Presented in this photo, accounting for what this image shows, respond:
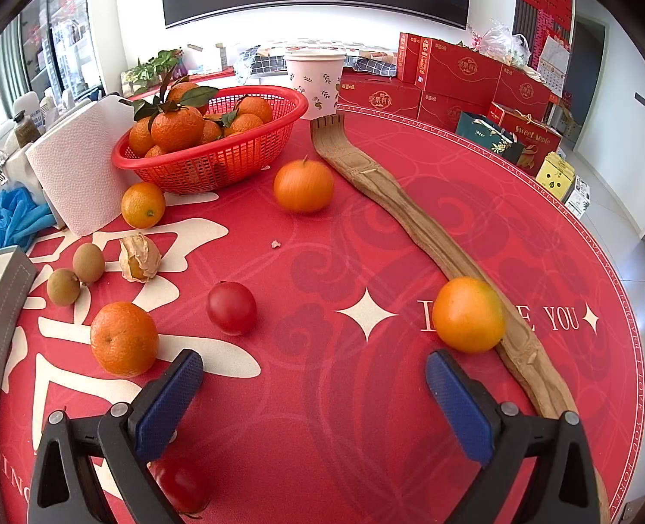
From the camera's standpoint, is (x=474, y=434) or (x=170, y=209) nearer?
(x=474, y=434)

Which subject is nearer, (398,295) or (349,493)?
(349,493)

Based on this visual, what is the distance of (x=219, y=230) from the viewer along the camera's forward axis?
0.536 ft

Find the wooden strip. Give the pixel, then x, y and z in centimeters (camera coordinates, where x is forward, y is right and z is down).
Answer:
(411, 224), at (15.9, 5.6, -2.4)

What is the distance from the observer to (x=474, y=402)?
0.219 feet

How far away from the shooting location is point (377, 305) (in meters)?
0.13

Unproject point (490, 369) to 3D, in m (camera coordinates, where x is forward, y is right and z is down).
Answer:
(0.108, 0.087, 0.054)

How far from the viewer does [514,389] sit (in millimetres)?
100

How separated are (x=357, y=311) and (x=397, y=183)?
106 millimetres

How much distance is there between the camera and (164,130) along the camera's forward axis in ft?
0.48

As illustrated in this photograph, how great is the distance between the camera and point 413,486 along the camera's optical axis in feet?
0.25

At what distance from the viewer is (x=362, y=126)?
27.5cm

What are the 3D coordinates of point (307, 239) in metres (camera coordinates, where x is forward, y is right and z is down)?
(0.159, -0.009, -0.013)

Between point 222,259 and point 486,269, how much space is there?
0.543ft

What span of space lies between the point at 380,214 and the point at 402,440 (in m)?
0.14

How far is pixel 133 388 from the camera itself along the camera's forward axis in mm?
96

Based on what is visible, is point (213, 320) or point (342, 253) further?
point (342, 253)

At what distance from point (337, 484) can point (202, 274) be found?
12.8cm
